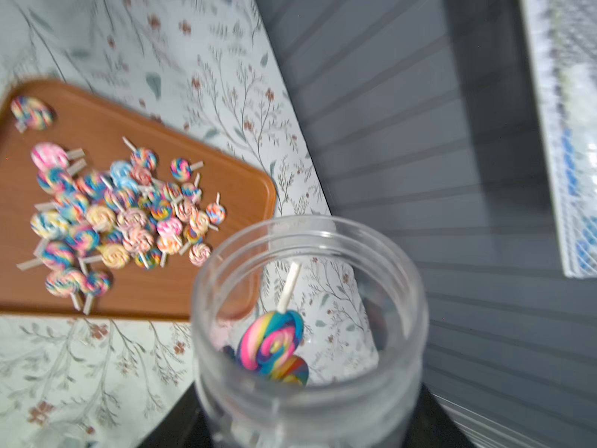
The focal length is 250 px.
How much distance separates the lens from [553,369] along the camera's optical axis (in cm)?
32.3

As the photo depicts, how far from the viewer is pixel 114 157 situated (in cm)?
30.0

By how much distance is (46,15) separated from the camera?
275 mm

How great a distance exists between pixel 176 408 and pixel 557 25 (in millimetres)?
297

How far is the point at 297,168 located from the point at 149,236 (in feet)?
0.844

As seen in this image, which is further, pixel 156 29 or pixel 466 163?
pixel 156 29

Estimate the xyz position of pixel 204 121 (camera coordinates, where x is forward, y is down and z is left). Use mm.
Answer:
(365, -137, 134)

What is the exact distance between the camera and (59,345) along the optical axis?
27.1cm

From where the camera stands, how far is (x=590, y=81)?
6.55 inches

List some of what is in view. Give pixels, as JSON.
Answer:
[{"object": "jar", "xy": [310, 399]}]

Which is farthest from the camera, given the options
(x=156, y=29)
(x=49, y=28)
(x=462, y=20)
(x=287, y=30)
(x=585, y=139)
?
(x=287, y=30)

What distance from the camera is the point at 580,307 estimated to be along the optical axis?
0.276m

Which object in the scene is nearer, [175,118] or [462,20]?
[462,20]

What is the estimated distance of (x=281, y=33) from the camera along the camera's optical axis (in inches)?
16.84

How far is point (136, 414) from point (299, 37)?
535 mm

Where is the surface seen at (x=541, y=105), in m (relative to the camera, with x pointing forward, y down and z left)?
(0.182, -0.085, -0.188)

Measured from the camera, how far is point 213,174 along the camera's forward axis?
0.365m

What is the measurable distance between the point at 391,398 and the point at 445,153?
0.328m
